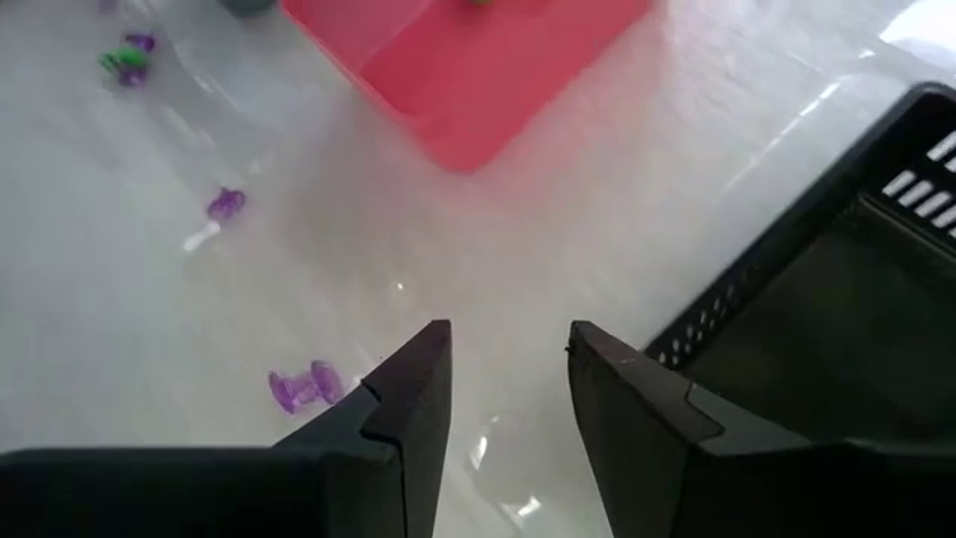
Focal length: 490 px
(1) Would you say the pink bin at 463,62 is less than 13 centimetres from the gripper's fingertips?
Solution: no
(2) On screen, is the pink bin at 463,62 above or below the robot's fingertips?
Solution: above
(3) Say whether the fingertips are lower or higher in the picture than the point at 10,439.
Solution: higher
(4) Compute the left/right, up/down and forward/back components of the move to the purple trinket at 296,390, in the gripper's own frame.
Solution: left: 10.0 centimetres; down: 8.8 centimetres; forward: 11.0 centimetres
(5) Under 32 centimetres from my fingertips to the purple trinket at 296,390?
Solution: yes
